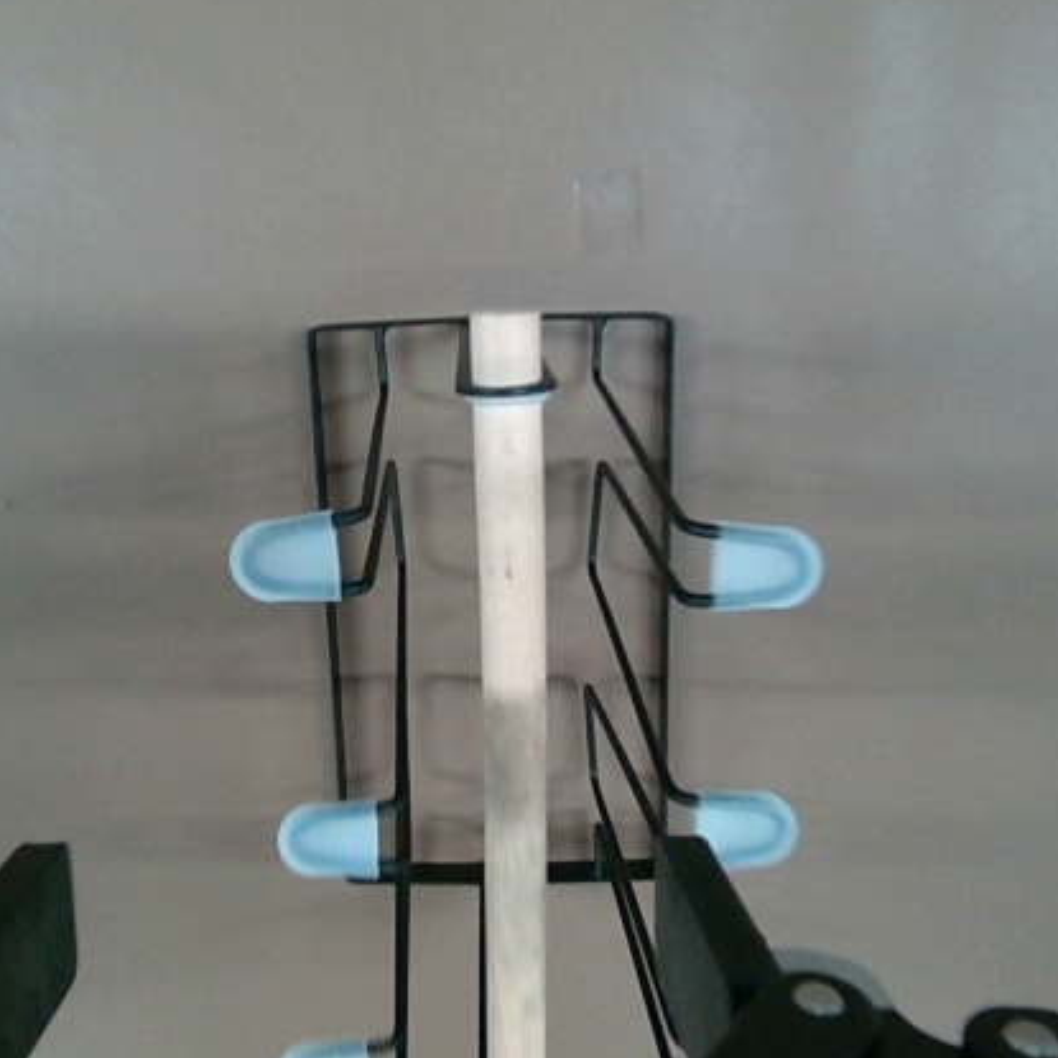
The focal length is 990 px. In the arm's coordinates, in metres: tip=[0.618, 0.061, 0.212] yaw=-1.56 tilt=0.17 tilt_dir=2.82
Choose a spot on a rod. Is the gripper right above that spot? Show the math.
Rod: pixel (506, 681)
Where the gripper would land: (435, 507)
Error right in the image ~ 0.024 m
Error up in the image ~ 0.011 m, ignoring height (the point only appears below the landing spot because of the viewpoint)
Image right, in the arm's axes = (cos(yaw), sin(yaw)) = (cos(-1.56), sin(-1.56)) = (0.011, -1.000)
Image up, in the arm's axes = (-sin(yaw), cos(yaw)) = (1.000, 0.011)
Move = error right * image right + error up * image up = 0.024 * (0.011, -1.000) + 0.011 * (1.000, 0.011) = (0.011, -0.024) m
New position = tip + move = (0.618, 0.061) + (0.011, -0.024) = (0.629, 0.037) m
Length of the move = sqrt(0.011**2 + (-0.024)**2) = 0.026 m
Lined up (within 0.02 m)? 0.026 >= 0.02, so no
